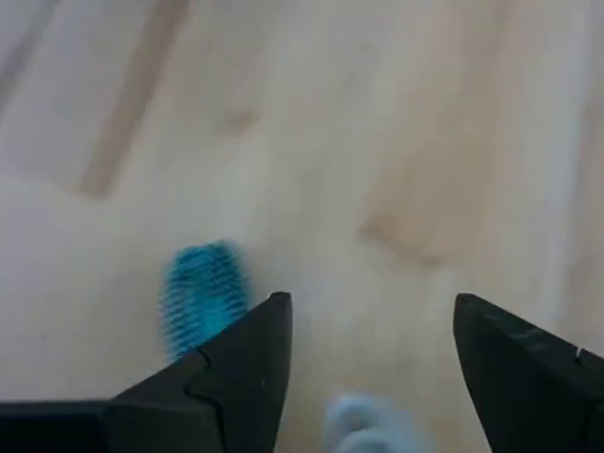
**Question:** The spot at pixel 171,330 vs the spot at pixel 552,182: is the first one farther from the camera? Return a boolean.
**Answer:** False

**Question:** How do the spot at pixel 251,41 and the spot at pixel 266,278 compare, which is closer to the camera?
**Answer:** The spot at pixel 266,278

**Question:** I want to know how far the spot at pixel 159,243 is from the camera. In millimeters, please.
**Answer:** 150 mm

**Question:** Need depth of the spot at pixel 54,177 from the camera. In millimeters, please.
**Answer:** 150 mm

